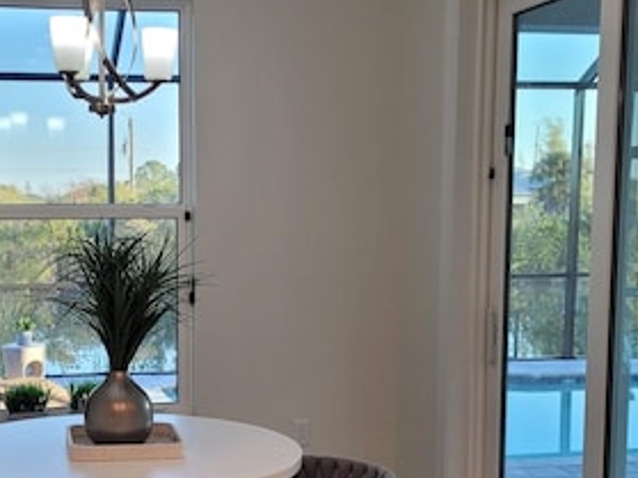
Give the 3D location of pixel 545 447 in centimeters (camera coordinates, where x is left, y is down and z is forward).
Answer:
(-86, 80, 391)

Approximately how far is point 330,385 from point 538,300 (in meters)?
1.16

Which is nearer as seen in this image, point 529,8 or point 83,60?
point 83,60

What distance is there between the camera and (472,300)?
13.8 feet

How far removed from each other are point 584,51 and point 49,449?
2.27 meters

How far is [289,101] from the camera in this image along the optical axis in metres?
4.60

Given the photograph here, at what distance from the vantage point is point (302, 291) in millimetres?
4632

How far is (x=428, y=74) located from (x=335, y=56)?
17.8 inches

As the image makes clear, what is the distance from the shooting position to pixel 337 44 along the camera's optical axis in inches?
184

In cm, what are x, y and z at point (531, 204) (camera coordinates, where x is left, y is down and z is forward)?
(-80, -12, 400)

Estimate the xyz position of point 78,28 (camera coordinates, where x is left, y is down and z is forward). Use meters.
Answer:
(0.62, -0.54, 2.64)

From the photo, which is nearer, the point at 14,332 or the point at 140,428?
the point at 140,428

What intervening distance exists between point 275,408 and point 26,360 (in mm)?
1153

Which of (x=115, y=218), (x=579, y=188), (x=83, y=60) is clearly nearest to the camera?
(x=83, y=60)

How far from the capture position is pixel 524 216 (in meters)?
4.05

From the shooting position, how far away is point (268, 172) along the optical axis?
4580mm

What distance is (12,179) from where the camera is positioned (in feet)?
14.1

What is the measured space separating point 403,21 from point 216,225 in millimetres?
1236

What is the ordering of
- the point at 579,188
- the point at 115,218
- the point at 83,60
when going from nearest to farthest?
1. the point at 83,60
2. the point at 579,188
3. the point at 115,218

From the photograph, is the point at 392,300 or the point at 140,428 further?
the point at 392,300

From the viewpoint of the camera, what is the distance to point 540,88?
396cm

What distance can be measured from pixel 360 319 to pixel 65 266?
137 centimetres

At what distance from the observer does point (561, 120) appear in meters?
3.85
